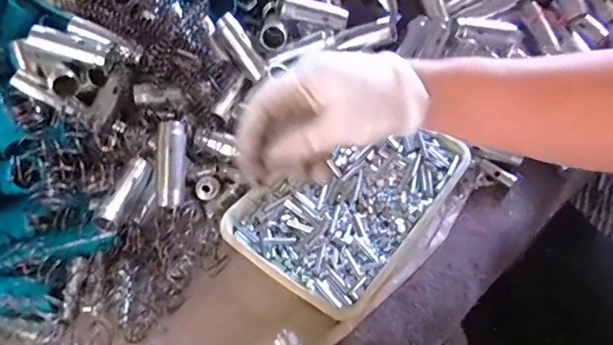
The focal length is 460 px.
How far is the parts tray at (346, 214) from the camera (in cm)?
40.9
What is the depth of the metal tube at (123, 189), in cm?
37.8
